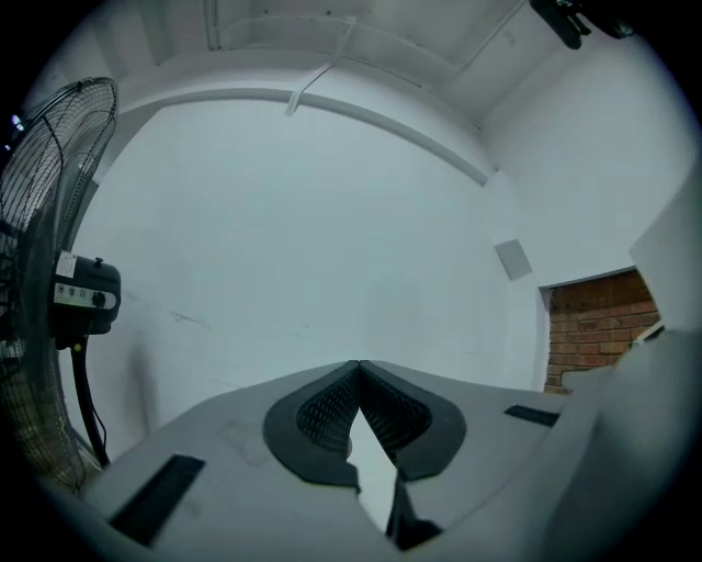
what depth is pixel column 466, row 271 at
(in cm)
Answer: 65.5 cm.
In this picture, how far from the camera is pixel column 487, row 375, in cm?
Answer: 59.1 cm.
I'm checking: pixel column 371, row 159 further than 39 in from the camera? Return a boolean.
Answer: False
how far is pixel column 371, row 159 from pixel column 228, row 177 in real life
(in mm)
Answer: 573 mm.
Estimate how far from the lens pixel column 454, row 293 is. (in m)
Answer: 0.608 m.
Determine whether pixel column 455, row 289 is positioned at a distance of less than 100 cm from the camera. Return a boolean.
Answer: True
